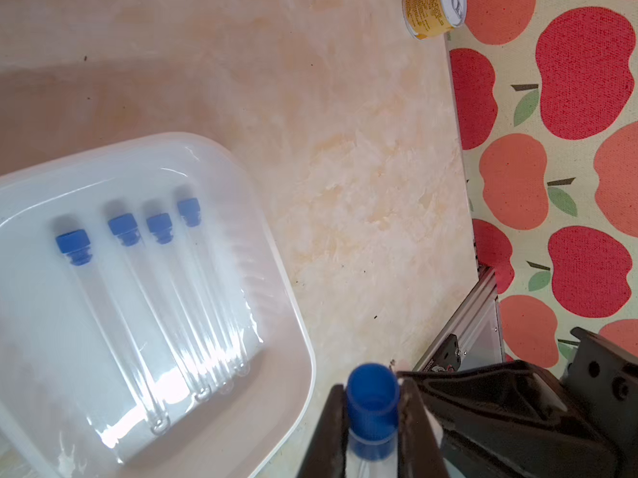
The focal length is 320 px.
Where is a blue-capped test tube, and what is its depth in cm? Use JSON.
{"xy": [72, 242], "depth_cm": 21.4}
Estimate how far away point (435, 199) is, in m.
0.557
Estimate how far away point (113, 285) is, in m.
0.235
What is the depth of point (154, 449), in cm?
25.8
